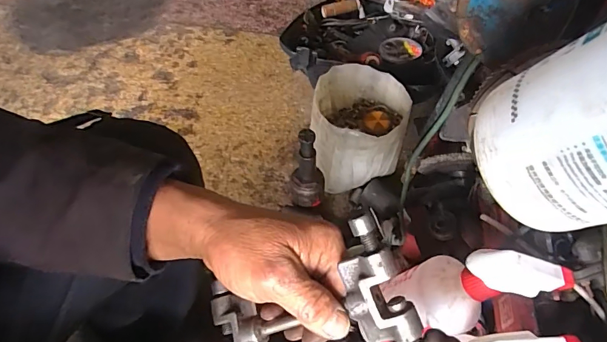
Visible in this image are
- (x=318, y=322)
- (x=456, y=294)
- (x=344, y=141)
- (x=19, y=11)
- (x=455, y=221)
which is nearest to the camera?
(x=318, y=322)

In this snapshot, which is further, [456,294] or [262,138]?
[262,138]

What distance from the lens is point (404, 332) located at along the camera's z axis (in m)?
0.244

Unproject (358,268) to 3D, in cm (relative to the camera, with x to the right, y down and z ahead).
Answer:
(3.5, 5.9, 25.3)

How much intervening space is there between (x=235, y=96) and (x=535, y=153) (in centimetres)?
96.3

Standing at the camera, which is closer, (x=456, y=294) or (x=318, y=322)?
(x=318, y=322)

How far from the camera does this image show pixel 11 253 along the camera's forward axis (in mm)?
305

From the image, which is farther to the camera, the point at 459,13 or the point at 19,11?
the point at 19,11

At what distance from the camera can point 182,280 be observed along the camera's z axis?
1.867 ft

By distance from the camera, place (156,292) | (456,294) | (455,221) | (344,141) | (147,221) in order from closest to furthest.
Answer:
(147,221) → (456,294) → (455,221) → (156,292) → (344,141)

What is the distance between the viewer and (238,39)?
1192 millimetres

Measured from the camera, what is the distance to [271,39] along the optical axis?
3.877ft

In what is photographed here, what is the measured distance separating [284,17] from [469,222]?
98.7cm

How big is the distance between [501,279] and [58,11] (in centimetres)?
135.5

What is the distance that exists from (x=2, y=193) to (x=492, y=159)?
0.295 meters

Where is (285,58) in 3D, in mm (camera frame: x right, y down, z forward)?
(-45, -308, 1144)

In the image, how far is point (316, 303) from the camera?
0.811 feet

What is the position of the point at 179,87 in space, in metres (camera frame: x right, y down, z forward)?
(-0.303, -0.208, 1.074)

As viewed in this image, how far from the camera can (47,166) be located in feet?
0.968

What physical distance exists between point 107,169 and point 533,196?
258mm

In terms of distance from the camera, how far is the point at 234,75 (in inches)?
43.36

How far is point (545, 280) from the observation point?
1.057ft

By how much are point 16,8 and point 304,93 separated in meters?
0.864
